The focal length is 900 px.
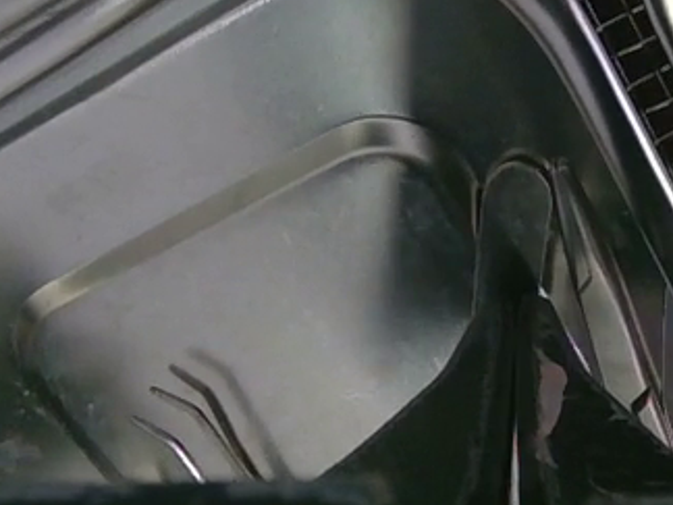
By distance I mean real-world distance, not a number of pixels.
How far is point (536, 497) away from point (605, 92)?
6.8 cm

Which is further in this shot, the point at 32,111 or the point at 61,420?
the point at 61,420

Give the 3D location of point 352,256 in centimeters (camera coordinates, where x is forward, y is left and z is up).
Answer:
(16.2, -0.3, -0.1)

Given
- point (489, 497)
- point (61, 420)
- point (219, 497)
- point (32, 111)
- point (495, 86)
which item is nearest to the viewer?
point (219, 497)

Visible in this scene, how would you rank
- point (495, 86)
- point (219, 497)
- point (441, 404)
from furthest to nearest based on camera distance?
point (495, 86) > point (441, 404) > point (219, 497)

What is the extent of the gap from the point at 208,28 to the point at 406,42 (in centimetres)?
3.3

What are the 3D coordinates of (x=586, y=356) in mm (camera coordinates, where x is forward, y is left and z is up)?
(150, -43, -18)

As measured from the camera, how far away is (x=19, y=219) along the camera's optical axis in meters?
0.175

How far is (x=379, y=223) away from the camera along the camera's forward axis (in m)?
0.158

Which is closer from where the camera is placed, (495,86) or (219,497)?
(219,497)

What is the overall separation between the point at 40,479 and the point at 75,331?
1.44 inches

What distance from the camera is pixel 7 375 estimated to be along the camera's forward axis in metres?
0.190

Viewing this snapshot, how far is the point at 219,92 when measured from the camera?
0.156 metres

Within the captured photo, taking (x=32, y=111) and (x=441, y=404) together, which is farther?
(x=32, y=111)

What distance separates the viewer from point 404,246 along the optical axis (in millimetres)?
159

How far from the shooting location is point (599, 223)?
13.9 cm

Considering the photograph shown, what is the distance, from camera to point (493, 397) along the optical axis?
3.88 inches

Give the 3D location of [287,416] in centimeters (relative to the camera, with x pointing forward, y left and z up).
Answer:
(18.0, 0.8, -3.1)

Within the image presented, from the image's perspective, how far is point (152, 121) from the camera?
0.161m

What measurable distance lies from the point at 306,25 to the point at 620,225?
2.34 inches

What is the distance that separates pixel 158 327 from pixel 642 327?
89 mm

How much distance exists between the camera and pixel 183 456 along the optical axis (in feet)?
0.620

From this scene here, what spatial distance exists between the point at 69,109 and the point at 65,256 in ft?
0.092
